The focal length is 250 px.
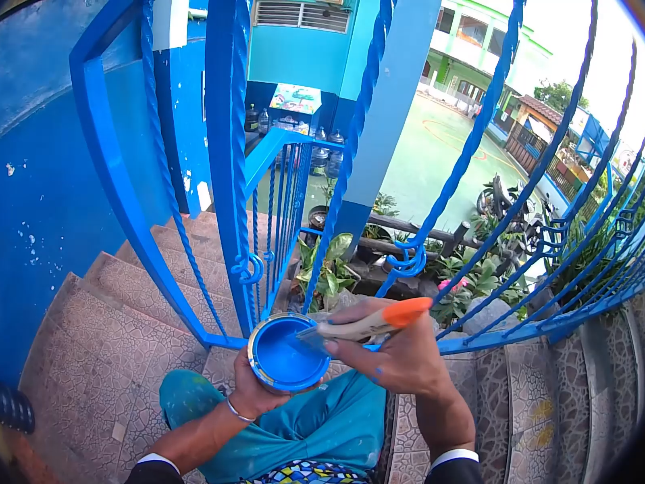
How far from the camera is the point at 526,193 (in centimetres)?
21.6

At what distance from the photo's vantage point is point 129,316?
97.6 centimetres

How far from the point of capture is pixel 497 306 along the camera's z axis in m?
0.77

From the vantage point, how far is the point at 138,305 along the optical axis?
1193 mm

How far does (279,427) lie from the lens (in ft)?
1.76

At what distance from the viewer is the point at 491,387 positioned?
21.71 inches

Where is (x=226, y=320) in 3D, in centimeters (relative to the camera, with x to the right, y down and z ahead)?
(-53.7, 44.6, 127.7)

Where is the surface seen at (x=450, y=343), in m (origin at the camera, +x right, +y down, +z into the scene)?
(0.353, 0.279, 0.574)

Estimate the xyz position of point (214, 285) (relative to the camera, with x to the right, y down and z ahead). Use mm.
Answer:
(-722, 300, 1541)

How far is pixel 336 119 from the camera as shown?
4363 mm

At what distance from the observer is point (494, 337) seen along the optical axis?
0.54 meters

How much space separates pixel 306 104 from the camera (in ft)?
10.66
